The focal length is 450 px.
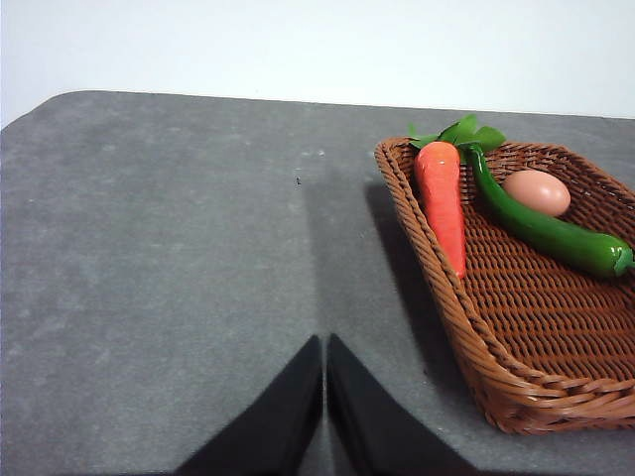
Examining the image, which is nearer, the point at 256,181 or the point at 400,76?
the point at 256,181

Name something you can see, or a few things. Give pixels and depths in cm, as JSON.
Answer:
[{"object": "green cucumber", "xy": [546, 230], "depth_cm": 35.6}]

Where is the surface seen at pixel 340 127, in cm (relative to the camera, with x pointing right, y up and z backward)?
(2.2, 15.5, -62.6)

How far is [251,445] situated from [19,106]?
2.577 ft

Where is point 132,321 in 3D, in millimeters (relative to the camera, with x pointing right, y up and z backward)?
(-123, -53, -288)

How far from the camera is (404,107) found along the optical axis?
0.726 metres

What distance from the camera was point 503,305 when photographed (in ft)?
1.010

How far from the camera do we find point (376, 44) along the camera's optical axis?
2.210ft

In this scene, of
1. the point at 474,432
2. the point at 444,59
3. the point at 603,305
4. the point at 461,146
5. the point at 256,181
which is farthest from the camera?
the point at 444,59

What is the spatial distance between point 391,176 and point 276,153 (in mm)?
219

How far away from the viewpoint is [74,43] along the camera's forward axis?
640 millimetres

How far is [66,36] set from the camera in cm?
63.3

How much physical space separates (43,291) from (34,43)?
0.502 metres

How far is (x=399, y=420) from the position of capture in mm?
79

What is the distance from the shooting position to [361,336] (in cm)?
29.1

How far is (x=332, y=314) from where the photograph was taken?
30.6cm

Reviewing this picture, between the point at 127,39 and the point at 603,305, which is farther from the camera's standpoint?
the point at 127,39

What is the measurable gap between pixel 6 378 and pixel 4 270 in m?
0.107
